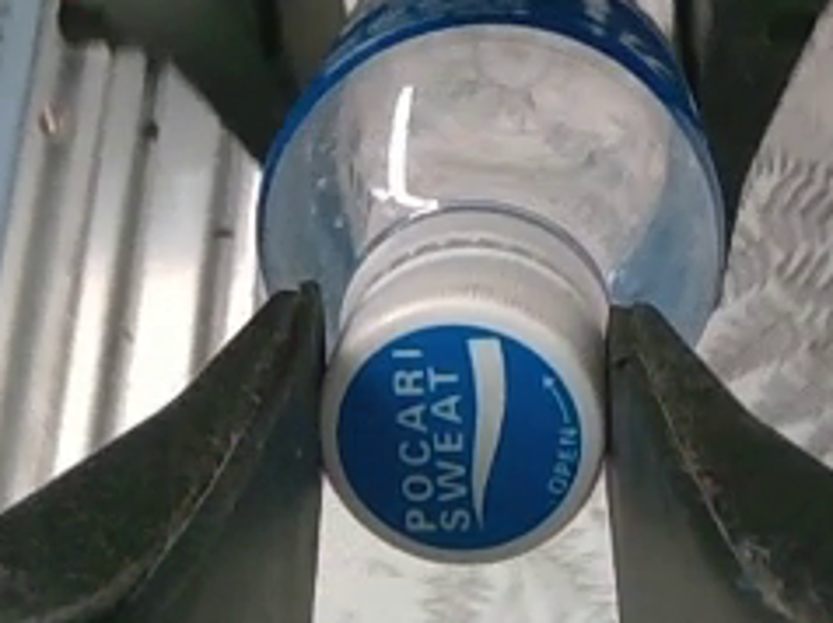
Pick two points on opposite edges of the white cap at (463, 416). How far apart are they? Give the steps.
Physical size ~ 3.6 cm
Opposite edges: (460, 561), (469, 212)
Apparent size = sqrt((469 - 460)**2 + (561 - 212)**2) = 349 px
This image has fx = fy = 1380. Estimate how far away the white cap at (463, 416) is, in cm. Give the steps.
Depth = focal length * physical size / apparent size = 1380 * 3.6 / 349 = 14.2 cm
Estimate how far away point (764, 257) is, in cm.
41.8
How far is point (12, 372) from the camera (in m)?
0.433
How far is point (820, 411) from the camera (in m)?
0.394
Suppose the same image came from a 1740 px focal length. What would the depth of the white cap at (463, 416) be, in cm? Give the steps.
Depth = focal length * physical size / apparent size = 1740 * 3.6 / 349 = 17.9 cm
